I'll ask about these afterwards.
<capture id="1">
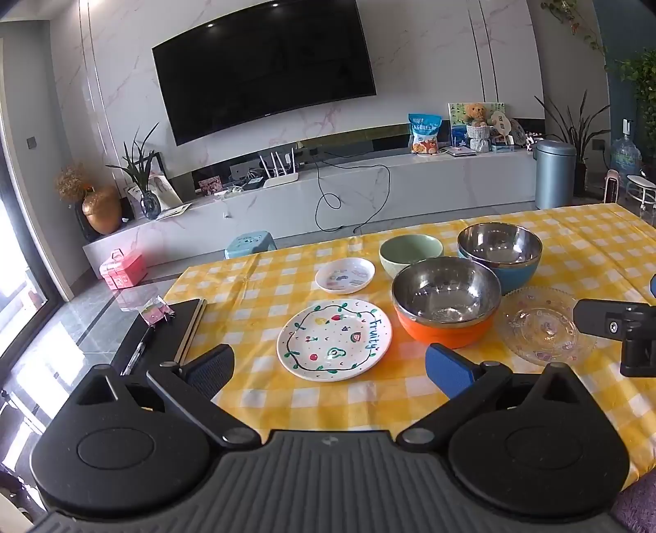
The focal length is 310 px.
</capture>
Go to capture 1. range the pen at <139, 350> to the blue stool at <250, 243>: 4 ft
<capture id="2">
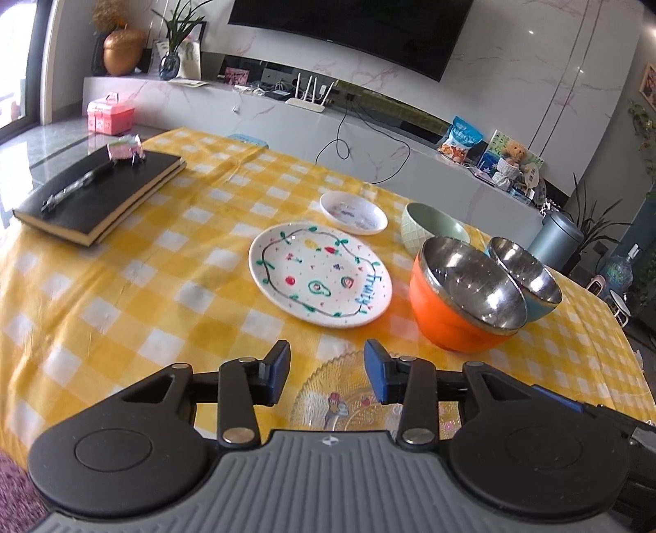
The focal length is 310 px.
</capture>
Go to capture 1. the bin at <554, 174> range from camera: 4 ft
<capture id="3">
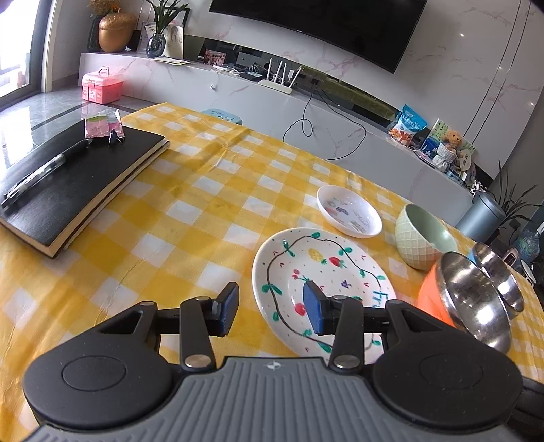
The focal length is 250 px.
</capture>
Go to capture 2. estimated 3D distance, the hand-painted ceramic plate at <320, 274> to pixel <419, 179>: 5 ft
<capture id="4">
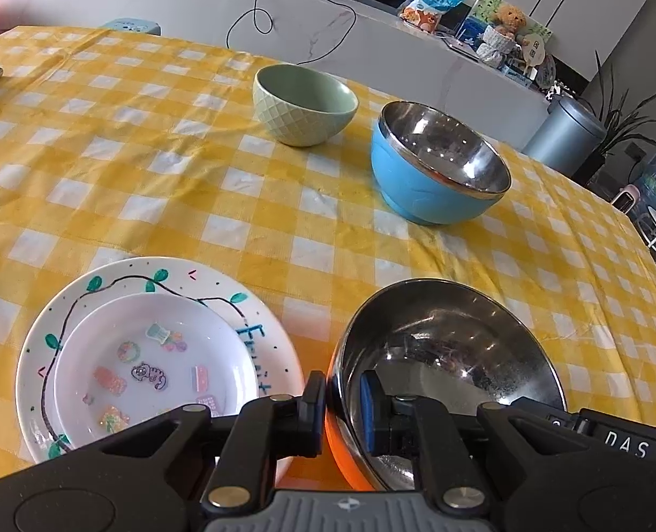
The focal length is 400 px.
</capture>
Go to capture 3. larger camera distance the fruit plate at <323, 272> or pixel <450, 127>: pixel <450, 127>
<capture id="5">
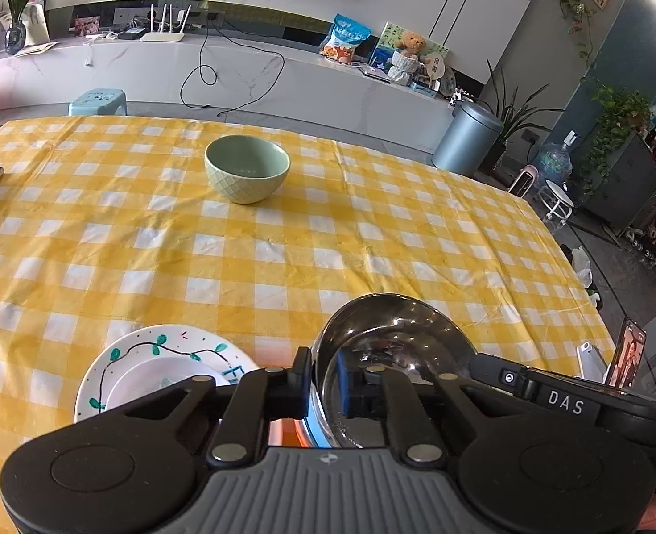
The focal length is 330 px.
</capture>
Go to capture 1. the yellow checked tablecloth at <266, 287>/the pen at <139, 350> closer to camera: the pen
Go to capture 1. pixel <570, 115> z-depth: 5 ft
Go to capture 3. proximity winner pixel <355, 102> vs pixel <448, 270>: pixel <448, 270>
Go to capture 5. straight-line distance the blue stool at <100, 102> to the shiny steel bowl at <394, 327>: 4 ft
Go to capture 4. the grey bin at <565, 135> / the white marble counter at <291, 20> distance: 4 ft
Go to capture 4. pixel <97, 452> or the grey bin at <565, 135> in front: pixel <97, 452>
